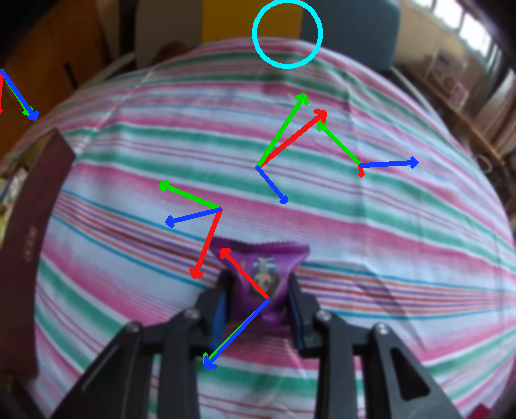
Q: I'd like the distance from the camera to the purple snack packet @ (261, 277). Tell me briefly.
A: About 97mm from the camera.
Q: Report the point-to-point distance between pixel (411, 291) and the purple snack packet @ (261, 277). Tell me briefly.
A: approx 132mm
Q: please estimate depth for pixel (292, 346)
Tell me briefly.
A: Approximately 105mm.
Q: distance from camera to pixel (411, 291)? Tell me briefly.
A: About 120mm.
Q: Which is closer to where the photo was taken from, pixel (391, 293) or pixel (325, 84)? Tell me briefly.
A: Looks like pixel (391, 293).
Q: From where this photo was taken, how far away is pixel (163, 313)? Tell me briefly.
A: 109mm or so.
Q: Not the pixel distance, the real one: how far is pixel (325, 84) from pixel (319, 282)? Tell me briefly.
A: Roughly 253mm.
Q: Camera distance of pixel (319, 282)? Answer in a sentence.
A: Its depth is about 125mm.
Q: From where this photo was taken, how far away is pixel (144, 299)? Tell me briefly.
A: 111mm, roughly.
